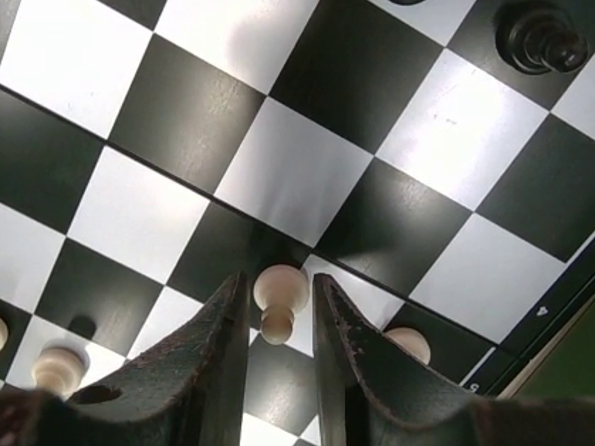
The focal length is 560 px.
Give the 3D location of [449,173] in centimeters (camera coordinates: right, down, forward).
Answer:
(4.0, -1.3, 14.5)

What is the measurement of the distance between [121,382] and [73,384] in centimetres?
11.1

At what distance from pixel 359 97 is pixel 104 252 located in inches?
3.35

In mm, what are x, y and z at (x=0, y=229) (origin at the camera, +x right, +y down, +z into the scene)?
(-86, 2, 160)

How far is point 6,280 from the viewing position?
167mm

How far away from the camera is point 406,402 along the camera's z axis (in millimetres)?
71

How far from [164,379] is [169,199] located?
0.080 metres

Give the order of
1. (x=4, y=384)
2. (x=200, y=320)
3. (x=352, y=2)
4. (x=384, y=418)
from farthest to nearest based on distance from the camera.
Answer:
1. (x=4, y=384)
2. (x=352, y=2)
3. (x=200, y=320)
4. (x=384, y=418)

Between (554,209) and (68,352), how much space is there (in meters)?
0.151

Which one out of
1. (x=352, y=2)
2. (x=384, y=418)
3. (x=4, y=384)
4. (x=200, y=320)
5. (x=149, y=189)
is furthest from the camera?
(x=4, y=384)

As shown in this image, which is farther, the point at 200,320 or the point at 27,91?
the point at 27,91

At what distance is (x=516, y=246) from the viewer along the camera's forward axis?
0.503 feet

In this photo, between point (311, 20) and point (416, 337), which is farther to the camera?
point (416, 337)

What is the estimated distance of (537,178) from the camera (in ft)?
0.475

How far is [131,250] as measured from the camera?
16.0 centimetres

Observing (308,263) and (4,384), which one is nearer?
(308,263)

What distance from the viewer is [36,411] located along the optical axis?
34 mm

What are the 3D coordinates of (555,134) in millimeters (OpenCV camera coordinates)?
(65, -22, 140)

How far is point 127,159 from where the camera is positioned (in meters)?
0.148

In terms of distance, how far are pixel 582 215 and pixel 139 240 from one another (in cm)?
12.2

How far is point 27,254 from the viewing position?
16.3cm

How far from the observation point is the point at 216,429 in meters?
0.084

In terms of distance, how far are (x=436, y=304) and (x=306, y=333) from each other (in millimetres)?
40
